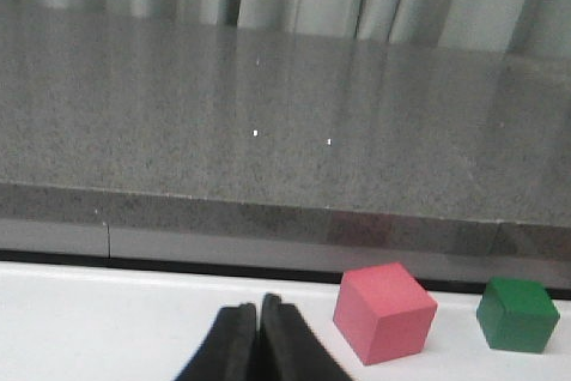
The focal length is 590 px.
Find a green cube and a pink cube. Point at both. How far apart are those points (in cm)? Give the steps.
Green cube: at (517, 316), depth ≈ 52.9 cm
Pink cube: at (384, 312), depth ≈ 49.2 cm
Gap in the image plane ≈ 12.7 cm
Depth gap = 52.9 - 49.2 = 3.7 cm
Total distance = √(gap in the image plane² + depth gap²) = √(12.7² + 3.7²) = 13.2 cm
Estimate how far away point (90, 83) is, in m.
0.763
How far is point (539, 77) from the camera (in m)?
1.005
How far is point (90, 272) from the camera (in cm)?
58.8
